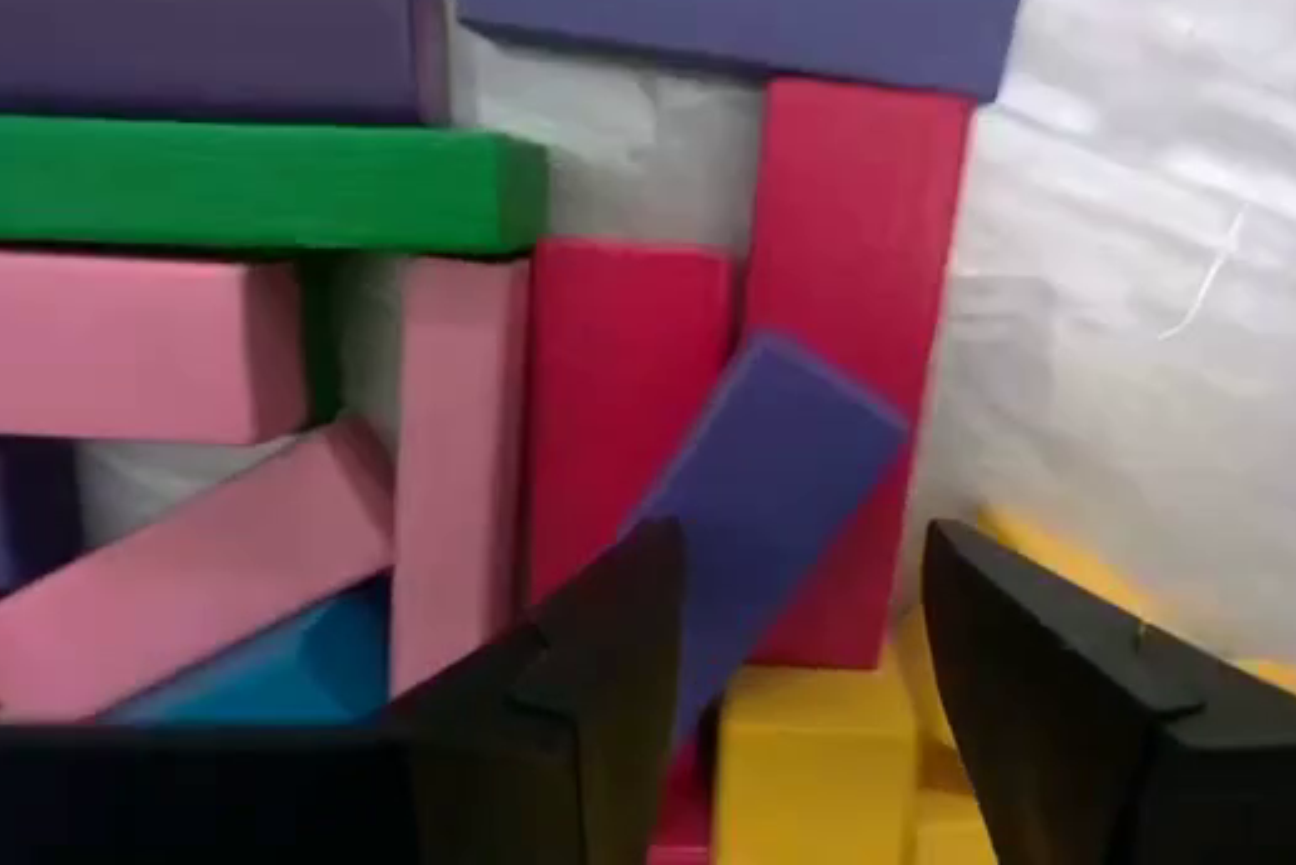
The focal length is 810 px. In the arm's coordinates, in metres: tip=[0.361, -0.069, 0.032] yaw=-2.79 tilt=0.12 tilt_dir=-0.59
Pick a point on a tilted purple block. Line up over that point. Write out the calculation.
Tilted purple block: pixel (763, 500)
Going straight down, the gripper lands at: (812, 524)
Offset right in the image ~ -0.007 m
Offset up in the image ~ 0.004 m
Image right, in the arm's axes = (cos(yaw), sin(yaw)) = (cos(-2.79), sin(-2.79)) = (-0.939, -0.344)
Image up, in the arm's axes = (-sin(yaw), cos(yaw)) = (0.344, -0.939)
Move = offset right * image right + offset up * image up = -0.007 * (-0.939, -0.344) + 0.004 * (0.344, -0.939) = (0.008, -0.001) m
Target = tip + move = (0.361, -0.069) + (0.008, -0.001) = (0.369, -0.070) m
Length of the move = sqrt(0.008**2 + (-0.001)**2) = 0.008 m
Already lined up (within 0.02 m)? 0.008 < 0.02, so yes
